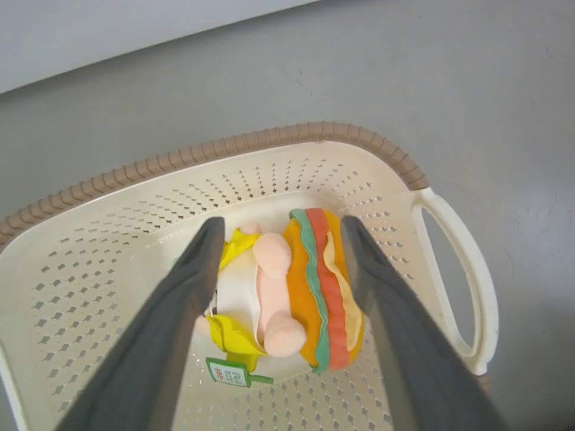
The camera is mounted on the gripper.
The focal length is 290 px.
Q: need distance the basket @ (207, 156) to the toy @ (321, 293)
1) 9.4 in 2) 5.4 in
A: 2)
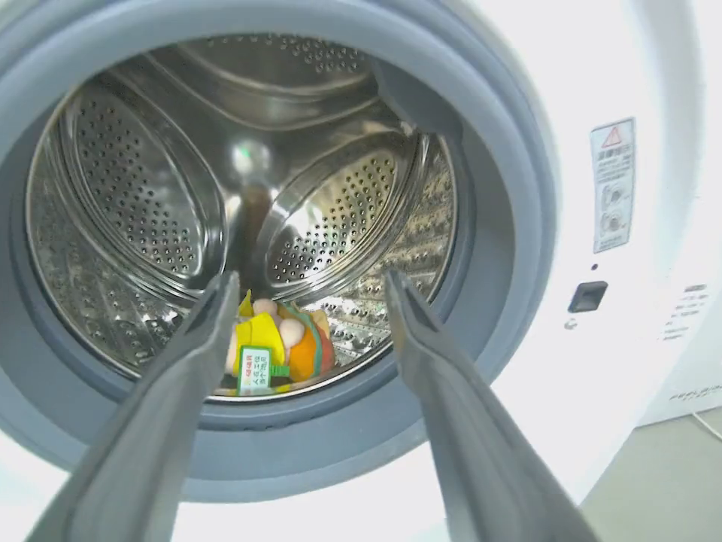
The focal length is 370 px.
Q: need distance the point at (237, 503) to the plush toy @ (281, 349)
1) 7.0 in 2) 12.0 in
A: 1)
